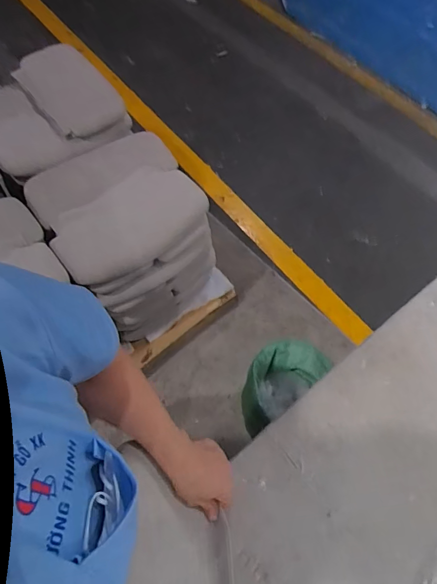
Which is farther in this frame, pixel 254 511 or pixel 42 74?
pixel 42 74

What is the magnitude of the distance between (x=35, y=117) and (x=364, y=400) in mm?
1221

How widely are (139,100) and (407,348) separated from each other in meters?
1.976

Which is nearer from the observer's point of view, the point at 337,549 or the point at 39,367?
the point at 39,367

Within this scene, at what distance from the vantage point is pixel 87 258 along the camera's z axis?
1.107 meters

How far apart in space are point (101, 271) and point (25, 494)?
3.019 ft

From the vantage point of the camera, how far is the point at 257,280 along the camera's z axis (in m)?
1.703

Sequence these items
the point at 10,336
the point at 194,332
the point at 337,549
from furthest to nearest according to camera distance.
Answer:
1. the point at 194,332
2. the point at 337,549
3. the point at 10,336

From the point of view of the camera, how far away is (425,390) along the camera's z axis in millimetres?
728

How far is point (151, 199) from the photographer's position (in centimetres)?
118.0

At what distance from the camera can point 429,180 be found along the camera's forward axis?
7.087ft

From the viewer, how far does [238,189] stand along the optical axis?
198.4 cm

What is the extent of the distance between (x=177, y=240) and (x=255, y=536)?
30.51 inches

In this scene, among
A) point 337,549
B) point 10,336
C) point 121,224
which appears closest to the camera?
point 10,336

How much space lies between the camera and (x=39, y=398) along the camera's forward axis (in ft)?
0.852

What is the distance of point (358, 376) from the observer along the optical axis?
753 millimetres

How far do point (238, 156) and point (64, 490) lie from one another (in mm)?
1951

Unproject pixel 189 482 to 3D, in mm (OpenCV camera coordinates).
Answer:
(-40, 263, 554)

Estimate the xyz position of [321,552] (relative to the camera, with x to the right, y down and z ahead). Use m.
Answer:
(0.157, 0.396, 0.608)

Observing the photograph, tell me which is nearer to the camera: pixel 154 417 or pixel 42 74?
pixel 154 417

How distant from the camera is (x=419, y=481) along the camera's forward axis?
25.79 inches

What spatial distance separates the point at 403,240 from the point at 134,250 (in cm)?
152.8

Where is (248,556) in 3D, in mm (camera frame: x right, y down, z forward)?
(45, 400, 604)
